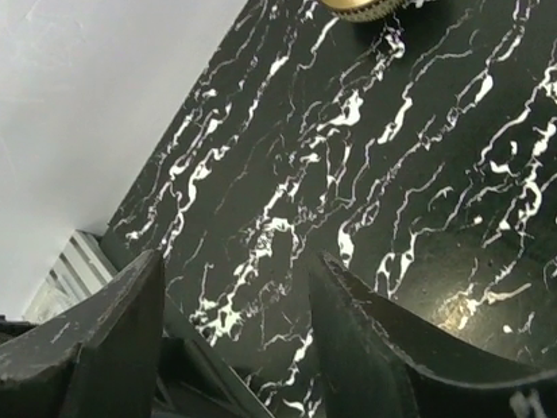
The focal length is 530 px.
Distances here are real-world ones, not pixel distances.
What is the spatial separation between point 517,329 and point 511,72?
8.70 inches

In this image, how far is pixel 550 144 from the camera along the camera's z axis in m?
0.442

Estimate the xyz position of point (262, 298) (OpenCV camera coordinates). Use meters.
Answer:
(-0.018, 0.093, 0.553)

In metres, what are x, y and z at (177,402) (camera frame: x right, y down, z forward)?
(-0.032, 0.062, 0.168)

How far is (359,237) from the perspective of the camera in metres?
0.512

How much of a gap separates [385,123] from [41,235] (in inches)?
19.25

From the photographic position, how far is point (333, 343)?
111 mm

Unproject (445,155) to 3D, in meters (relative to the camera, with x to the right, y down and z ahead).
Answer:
(0.150, -0.048, 0.487)

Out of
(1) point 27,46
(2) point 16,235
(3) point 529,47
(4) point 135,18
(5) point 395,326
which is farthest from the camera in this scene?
(2) point 16,235

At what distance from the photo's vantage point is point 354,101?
0.555 meters

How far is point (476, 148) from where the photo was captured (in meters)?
0.474

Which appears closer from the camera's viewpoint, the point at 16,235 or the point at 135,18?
the point at 135,18

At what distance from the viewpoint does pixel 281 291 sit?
0.543 m

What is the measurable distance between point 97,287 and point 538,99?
556 millimetres

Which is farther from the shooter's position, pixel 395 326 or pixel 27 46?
pixel 27 46

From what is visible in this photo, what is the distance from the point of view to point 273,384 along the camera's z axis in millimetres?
520

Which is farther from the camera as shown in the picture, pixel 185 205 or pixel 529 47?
pixel 185 205

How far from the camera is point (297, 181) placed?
1.860ft

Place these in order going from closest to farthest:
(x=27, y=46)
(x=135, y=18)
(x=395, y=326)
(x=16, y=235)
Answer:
(x=395, y=326) → (x=27, y=46) → (x=135, y=18) → (x=16, y=235)

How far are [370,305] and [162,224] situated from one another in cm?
58.5

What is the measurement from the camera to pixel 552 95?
0.452 metres

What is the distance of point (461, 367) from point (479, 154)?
0.435 m

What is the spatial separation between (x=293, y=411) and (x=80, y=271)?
0.381 metres
